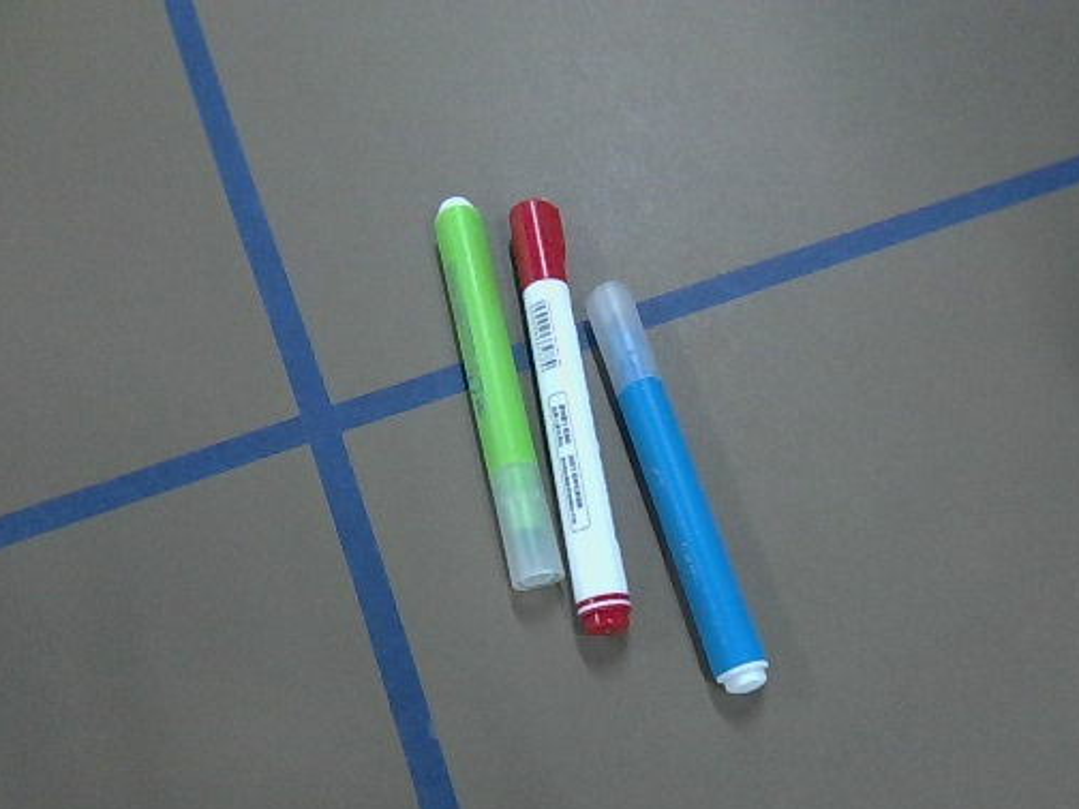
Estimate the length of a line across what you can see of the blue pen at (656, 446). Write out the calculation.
Physical size ≈ 13.4 cm
Edge pixels: (598, 288), (748, 691)
Size in the image = √((748 - 598)² + (691 - 288)²) = 430 px
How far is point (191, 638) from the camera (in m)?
0.287
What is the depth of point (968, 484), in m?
0.306
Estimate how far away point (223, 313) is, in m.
0.324
